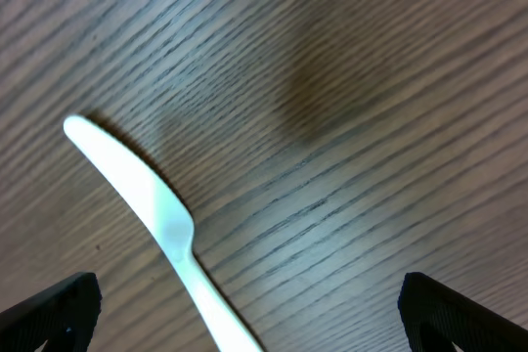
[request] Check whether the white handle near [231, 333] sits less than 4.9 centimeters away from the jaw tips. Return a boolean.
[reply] False
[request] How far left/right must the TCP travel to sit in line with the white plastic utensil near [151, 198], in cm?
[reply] Left: 4.5 centimeters.
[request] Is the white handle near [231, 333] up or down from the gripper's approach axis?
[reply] Down.
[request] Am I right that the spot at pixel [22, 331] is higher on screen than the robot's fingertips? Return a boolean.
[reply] False.
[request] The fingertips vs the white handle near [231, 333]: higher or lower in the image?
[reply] Higher.
